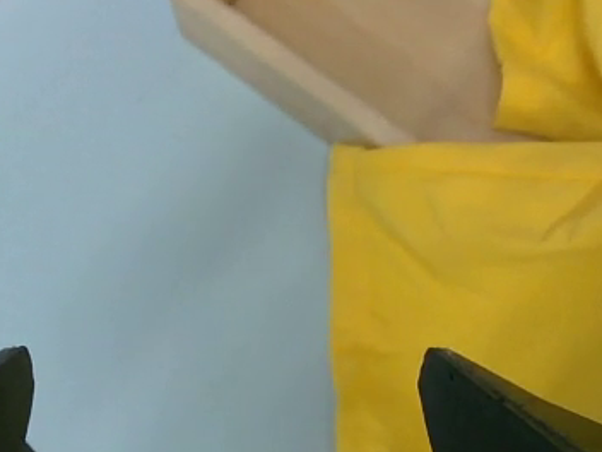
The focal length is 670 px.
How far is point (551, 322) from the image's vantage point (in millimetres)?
363

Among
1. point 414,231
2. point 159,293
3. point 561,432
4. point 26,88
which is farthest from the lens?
point 26,88

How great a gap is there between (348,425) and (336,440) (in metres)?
0.04

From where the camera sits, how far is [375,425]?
365 millimetres

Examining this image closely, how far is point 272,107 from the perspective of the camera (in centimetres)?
45.8

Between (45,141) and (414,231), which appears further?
(45,141)

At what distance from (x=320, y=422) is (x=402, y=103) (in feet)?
0.69

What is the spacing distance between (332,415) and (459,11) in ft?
0.92

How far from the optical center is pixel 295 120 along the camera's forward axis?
45.5cm

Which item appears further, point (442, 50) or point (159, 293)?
point (442, 50)

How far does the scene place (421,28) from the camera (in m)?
0.47

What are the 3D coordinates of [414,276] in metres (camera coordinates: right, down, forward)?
(0.064, 0.029, 0.386)

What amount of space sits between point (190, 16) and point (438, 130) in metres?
0.17

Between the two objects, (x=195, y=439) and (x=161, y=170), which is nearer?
(x=195, y=439)

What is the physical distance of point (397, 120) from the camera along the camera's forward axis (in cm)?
45.0

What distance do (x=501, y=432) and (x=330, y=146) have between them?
1.152ft

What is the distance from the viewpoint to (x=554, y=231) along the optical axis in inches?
13.85

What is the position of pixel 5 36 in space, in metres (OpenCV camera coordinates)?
(-0.214, -0.137, 0.476)

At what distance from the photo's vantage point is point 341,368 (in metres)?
0.39

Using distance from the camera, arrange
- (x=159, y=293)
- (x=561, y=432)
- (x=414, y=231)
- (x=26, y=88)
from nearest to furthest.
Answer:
(x=561, y=432) → (x=414, y=231) → (x=159, y=293) → (x=26, y=88)

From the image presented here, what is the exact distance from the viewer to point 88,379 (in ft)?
1.33

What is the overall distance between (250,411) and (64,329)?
0.13 metres

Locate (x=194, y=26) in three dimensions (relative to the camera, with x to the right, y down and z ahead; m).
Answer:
(-0.070, -0.129, 0.443)
